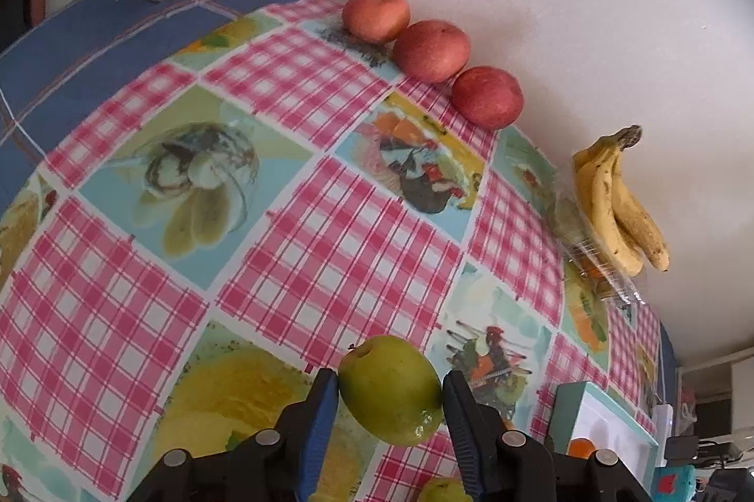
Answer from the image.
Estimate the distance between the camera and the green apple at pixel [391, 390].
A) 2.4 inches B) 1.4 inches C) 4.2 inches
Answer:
C) 4.2 inches
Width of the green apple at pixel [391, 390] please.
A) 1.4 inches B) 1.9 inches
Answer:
A) 1.4 inches
